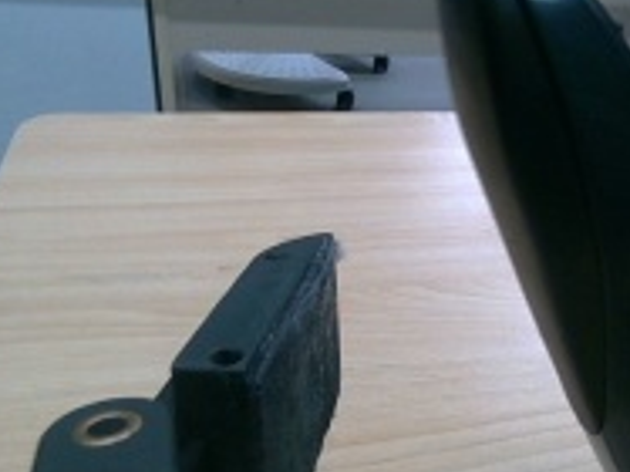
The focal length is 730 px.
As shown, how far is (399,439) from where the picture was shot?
306mm

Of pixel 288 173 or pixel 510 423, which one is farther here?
pixel 288 173

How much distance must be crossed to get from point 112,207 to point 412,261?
0.179 meters

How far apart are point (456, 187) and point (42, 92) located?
1181mm

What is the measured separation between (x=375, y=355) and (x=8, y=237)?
21.5 centimetres

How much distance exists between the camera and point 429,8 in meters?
1.607

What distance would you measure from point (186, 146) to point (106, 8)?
3.292ft

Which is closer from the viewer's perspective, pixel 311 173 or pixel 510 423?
pixel 510 423

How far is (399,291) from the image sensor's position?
394 millimetres

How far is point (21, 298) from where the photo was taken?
0.387m

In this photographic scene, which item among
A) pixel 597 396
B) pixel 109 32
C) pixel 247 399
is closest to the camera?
pixel 247 399

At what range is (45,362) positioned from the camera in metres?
0.348

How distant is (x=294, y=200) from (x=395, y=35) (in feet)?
4.124

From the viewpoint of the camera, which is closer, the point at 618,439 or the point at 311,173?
the point at 618,439

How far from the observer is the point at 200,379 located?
0.072m

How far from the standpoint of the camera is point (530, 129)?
3.46 inches

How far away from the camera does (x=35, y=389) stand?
33.4 centimetres

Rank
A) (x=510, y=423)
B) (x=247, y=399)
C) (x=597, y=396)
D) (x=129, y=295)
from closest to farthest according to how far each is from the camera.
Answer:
(x=247, y=399) → (x=597, y=396) → (x=510, y=423) → (x=129, y=295)

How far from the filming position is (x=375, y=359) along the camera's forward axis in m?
0.348

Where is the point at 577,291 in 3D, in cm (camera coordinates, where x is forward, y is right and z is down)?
(10.2, 3.8, 0.8)

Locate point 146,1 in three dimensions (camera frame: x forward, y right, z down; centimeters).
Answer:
(143.5, -30.0, -43.2)

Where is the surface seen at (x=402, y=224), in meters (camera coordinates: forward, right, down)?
(0.452, 0.055, -0.007)
